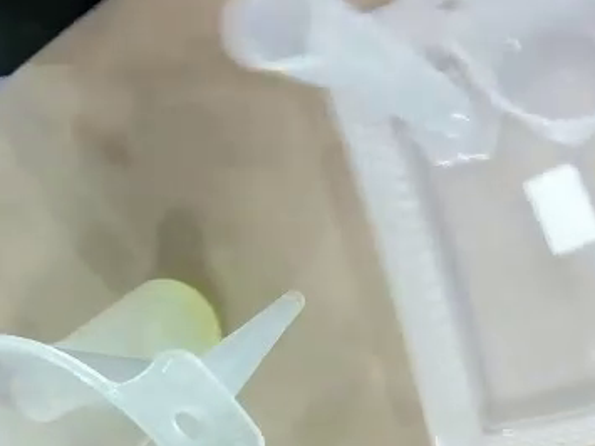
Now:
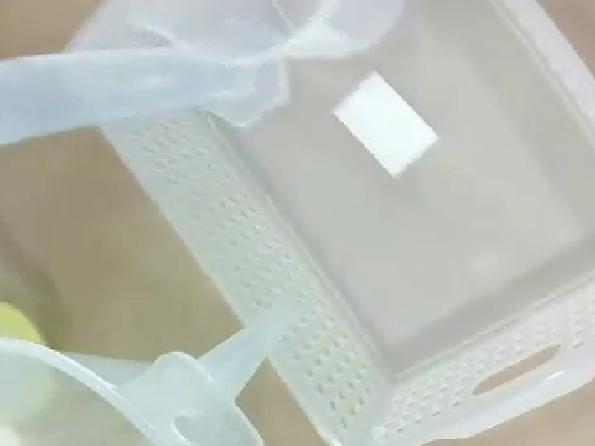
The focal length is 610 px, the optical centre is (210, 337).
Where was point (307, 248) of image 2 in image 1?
[454, 291]
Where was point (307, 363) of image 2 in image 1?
[441, 390]
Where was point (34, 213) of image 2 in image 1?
[181, 167]
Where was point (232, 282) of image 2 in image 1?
[408, 297]
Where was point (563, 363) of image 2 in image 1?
out of view
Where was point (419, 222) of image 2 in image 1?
[561, 301]
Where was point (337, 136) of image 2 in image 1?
[519, 205]
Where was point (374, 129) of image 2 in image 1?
[552, 211]
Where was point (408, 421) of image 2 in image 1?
out of view
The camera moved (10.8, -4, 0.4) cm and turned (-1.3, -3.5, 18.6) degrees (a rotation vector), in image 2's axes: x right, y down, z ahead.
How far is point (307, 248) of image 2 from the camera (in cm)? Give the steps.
Same point in image 1: (454, 291)
Lens distortion: too large to triangulate
Estimated depth ≈ 37.3 cm
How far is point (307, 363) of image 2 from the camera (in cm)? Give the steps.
Same point in image 1: (441, 390)
Lens distortion: too large to triangulate
Estimated depth ≈ 33.5 cm
